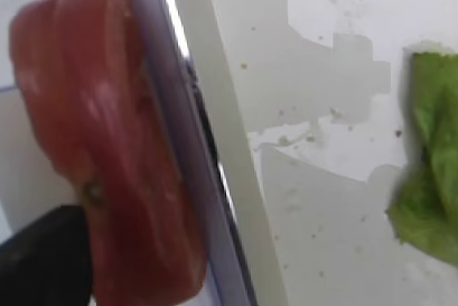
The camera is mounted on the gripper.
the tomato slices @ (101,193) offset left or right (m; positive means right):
-0.04
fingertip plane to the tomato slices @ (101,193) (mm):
19
